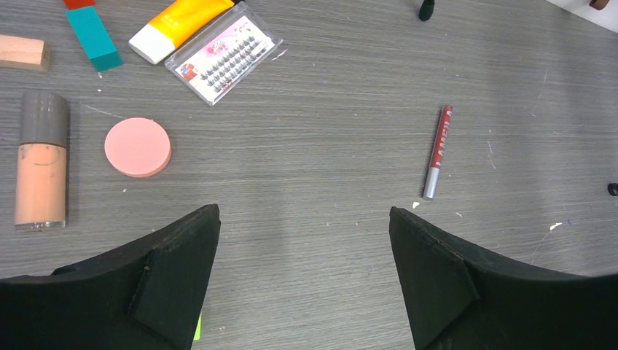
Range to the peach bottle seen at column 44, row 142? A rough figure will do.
roughly 26cm
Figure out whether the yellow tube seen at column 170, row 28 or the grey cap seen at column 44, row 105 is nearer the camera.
the grey cap
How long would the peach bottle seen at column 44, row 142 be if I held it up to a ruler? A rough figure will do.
roughly 12cm
